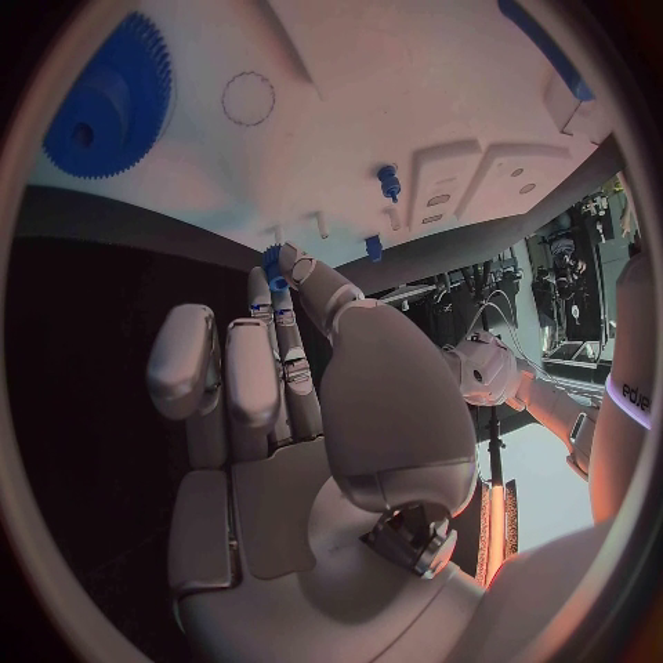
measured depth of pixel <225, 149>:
7.0 cm
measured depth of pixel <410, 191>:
13.9 cm
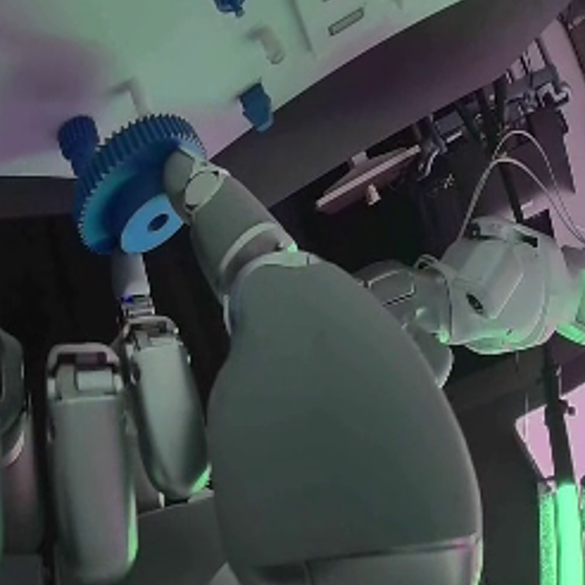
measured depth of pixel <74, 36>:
9.1 cm
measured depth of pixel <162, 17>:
11.3 cm
